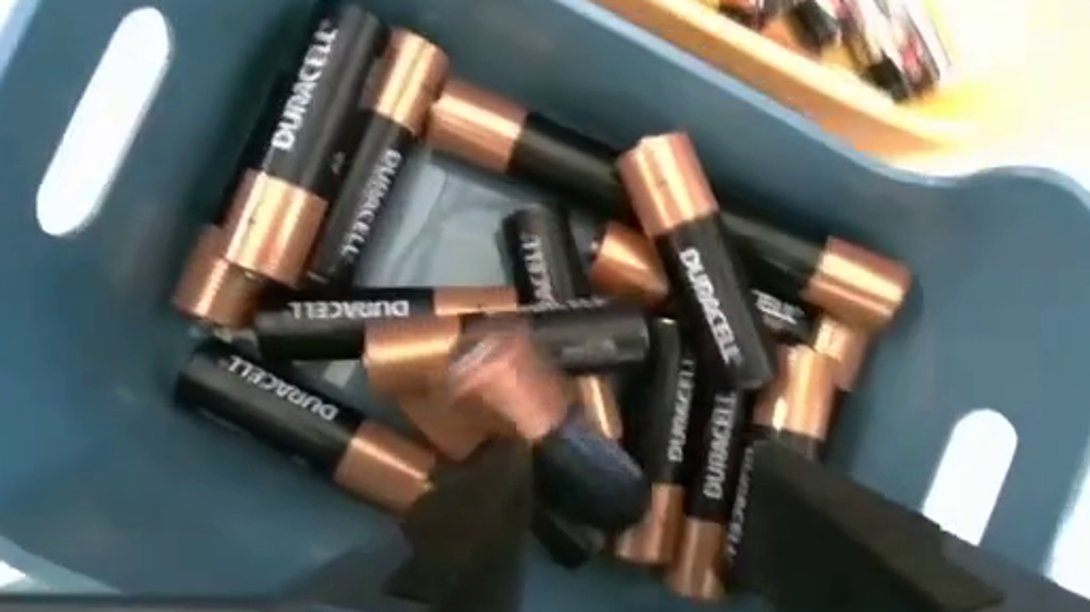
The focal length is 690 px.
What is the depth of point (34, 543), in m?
0.077
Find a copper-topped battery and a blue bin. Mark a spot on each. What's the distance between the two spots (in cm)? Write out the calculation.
Copper-topped battery: pixel (219, 291), depth ≈ 11.6 cm
Blue bin: pixel (119, 496), depth ≈ 9.1 cm
Offset across the image ≈ 3.0 cm
Depth offset = 11.6 − 9.1 = 2.5 cm
Total distance = √(offset across the image² + depth offset²) = √(3.0² + 2.5²) = 3.9 cm
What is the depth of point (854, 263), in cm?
13.5
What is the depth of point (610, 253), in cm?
13.3
